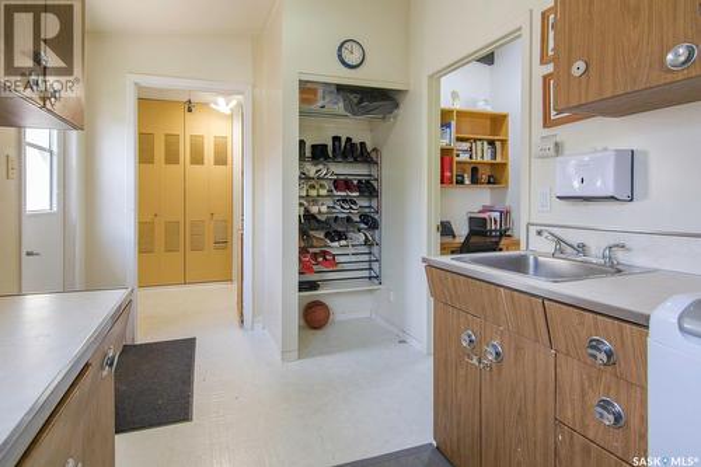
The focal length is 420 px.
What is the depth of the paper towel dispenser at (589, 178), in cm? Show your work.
Edge pixels: (555, 175), (634, 175)
Actual size ≈ 31.9 cm
Apparent size = 634 - 555 = 79 px
Distance from the camera = focal length * actual size / apparent size = 420 * 31.9 / 79 = 169.6 cm
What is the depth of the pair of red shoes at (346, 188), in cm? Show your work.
Edge pixels: (333, 187), (358, 187)
Actual size ≈ 22.4 cm
Apparent size = 358 - 333 = 25 px
Distance from the camera = focal length * actual size / apparent size = 420 * 22.4 / 25 = 376.3 cm
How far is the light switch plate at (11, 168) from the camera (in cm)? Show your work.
Edge pixels: (9, 153), (10, 179)
Actual size ≈ 12.8 cm
Apparent size = sqrt((10 - 9)^2 + (179 - 153)^2) = 26 px
Distance from the camera = focal length * actual size / apparent size = 420 * 12.8 / 26 = 206.8 cm
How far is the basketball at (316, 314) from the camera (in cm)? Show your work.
Edge pixels: (316, 299), (316, 330)
Actual size ≈ 27.2 cm
Apparent size = 330 - 299 = 31 px
Distance from the camera = focal length * actual size / apparent size = 420 * 27.2 / 31 = 368.5 cm
